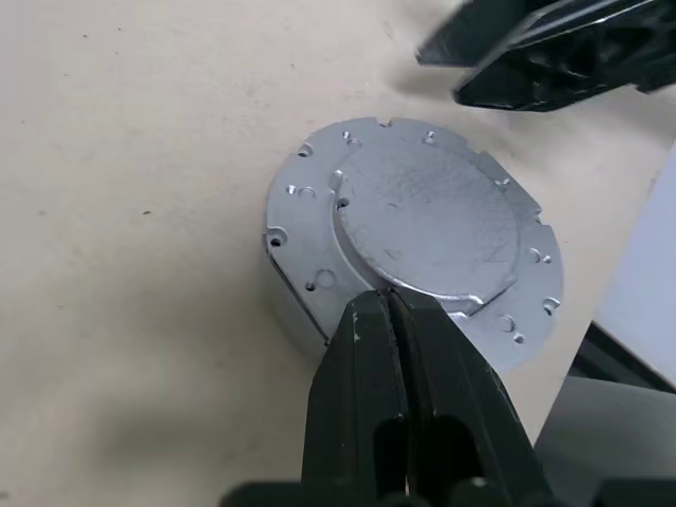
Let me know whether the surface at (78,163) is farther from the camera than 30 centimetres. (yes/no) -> no
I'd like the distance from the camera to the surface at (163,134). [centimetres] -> I'd say 14.4 centimetres.
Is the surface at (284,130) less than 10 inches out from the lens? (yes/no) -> yes
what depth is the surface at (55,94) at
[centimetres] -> Its depth is about 13.8 centimetres.
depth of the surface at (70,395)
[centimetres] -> About 10.0 centimetres.
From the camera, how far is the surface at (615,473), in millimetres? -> Close to 222 millimetres.
